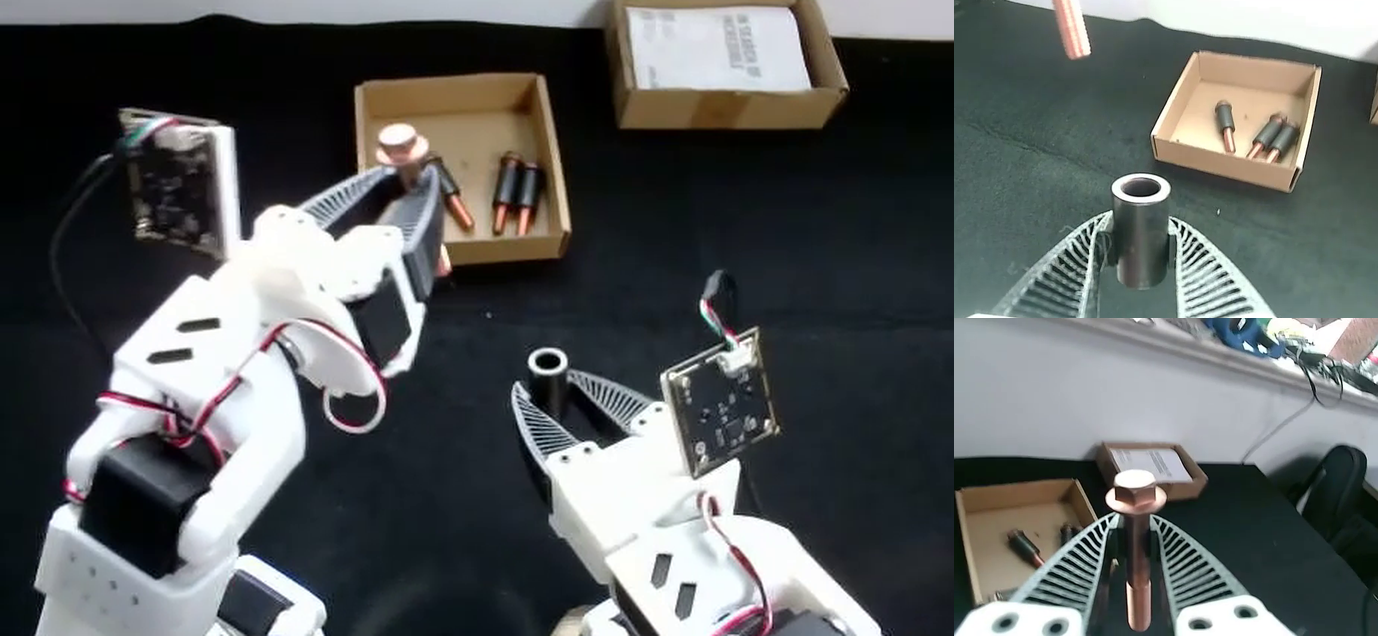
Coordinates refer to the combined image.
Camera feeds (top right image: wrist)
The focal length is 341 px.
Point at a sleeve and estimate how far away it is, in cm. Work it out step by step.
Pixel: (1141, 229)
Edges: (1112, 230), (1168, 232)
Size in the image = √((1168 - 1112)² + (232 - 230)²) = 56 px
Actual size ≈ 2.0 cm
Depth = focal length · actual size / size in the image = 341 · 2.0 / 56 = 12.2 cm
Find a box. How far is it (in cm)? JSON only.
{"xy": [1172, 132], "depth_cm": 39.7}
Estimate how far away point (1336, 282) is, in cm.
29.0
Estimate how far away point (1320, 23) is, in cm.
43.6
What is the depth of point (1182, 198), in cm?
36.0
